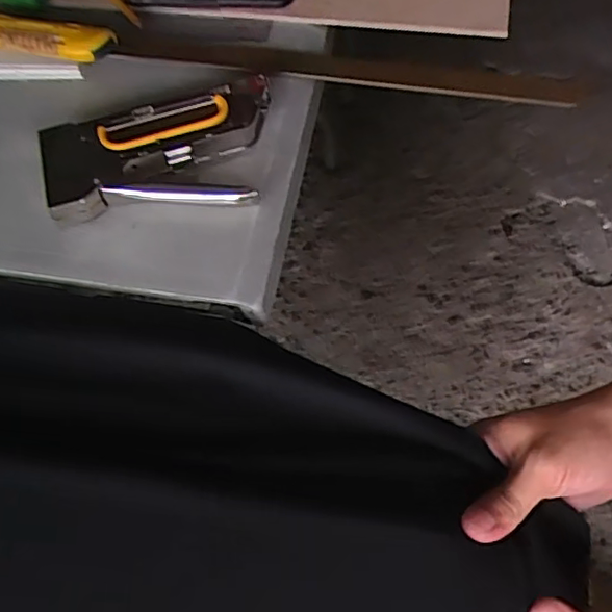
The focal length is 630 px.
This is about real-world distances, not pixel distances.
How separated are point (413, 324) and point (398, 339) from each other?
0.153 feet

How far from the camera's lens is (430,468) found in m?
0.359

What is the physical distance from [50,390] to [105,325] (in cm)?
5.3

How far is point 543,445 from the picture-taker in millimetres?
347

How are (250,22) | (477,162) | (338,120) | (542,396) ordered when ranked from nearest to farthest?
(250,22), (542,396), (338,120), (477,162)

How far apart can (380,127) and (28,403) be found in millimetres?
1100

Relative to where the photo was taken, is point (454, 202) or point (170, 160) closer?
point (170, 160)

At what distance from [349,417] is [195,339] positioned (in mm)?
108

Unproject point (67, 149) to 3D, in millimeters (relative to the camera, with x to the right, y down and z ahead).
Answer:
(-174, -114, 460)

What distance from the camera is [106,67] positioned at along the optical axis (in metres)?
0.522

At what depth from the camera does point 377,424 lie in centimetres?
36.9

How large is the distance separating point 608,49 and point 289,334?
112.6 centimetres

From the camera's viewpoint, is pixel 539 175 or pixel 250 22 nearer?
pixel 250 22

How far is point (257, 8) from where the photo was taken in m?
0.541

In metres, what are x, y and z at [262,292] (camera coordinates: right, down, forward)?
(-0.029, -0.009, 0.421)

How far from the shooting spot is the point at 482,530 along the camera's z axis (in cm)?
33.4

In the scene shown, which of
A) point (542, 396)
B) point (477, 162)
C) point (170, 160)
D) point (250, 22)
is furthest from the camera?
point (477, 162)

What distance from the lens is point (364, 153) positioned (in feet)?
4.543

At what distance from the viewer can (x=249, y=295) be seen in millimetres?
418

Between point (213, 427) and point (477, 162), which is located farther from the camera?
point (477, 162)

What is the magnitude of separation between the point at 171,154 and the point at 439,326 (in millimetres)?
839

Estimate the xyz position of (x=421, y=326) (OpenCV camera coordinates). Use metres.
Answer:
(0.220, 0.039, 1.205)

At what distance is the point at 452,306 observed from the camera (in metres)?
1.222
